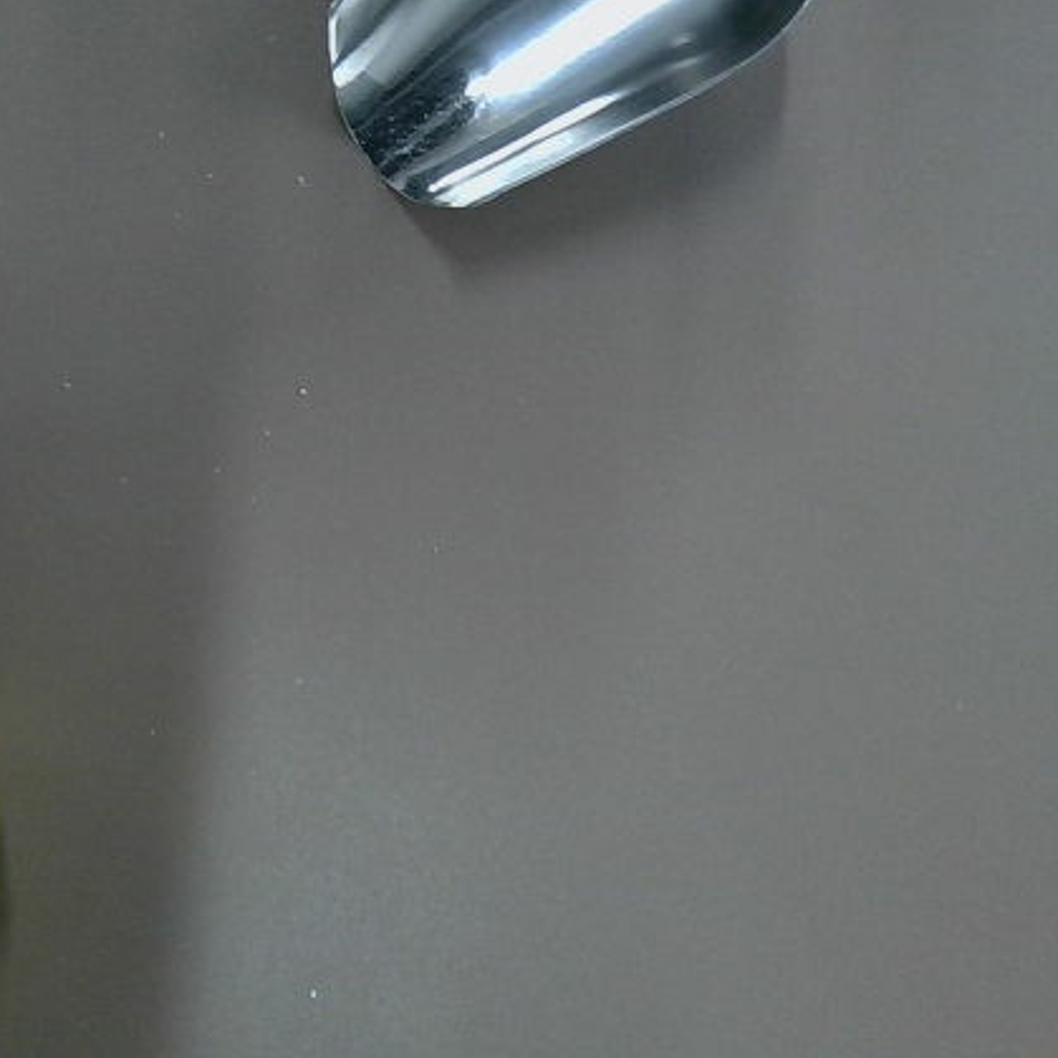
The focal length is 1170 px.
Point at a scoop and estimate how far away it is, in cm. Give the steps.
Pixel: (576, 11)
Opposite edges: (326, 27), (786, 27)
Apparent size = 786 - 326 = 460 px
True size ~ 12.7 cm
Depth = focal length * true size / apparent size = 1170 * 12.7 / 460 = 32.3 cm
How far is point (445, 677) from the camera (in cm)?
35.2
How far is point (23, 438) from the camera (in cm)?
35.2
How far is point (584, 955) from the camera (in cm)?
35.3
